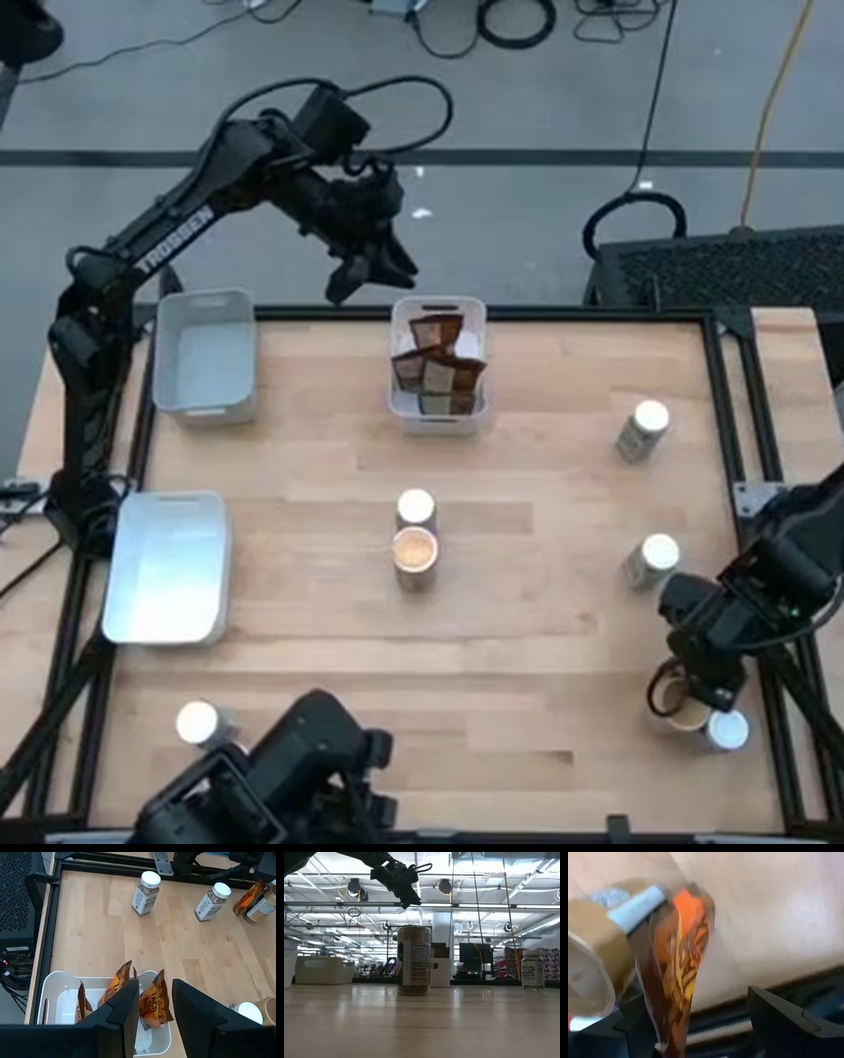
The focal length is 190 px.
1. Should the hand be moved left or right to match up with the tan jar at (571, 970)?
left
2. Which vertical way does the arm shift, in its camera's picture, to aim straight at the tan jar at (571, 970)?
up
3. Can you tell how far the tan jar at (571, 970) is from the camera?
9.0 centimeters
